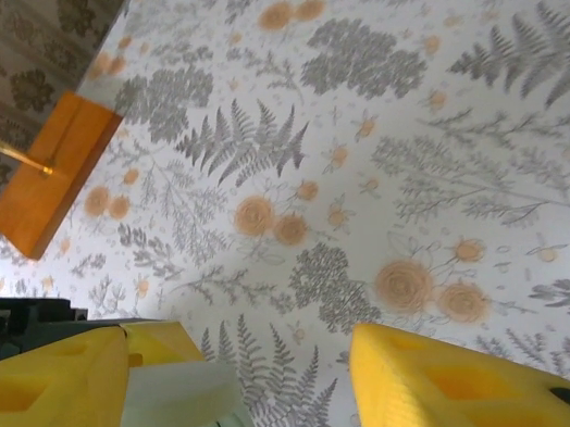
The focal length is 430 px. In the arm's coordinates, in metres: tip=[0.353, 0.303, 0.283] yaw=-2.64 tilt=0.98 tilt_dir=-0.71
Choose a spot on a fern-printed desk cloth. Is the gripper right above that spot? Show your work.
Fern-printed desk cloth: pixel (345, 147)
Going straight down, the gripper lands at: (408, 372)
Offset right in the picture ≈ -0.020 m
Offset up in the picture ≈ 0.191 m
Picture right, in the arm's axes = (cos(yaw), sin(yaw)) = (cos(-2.64), sin(-2.64)) = (-0.877, -0.481)
Picture up, in the arm's axes = (-sin(yaw), cos(yaw)) = (0.481, -0.877)
Move = offset right * picture right + offset up * picture up = -0.020 * (-0.877, -0.481) + 0.191 * (0.481, -0.877) = (0.109, -0.158) m
Goal = tip + move = (0.353, 0.303) + (0.109, -0.158) = (0.462, 0.145) m
Distance to move = sqrt(0.109^2 + (-0.158)^2) = 0.192 m
Lined up (within 0.02 m)? 0.192 >= 0.02, so no
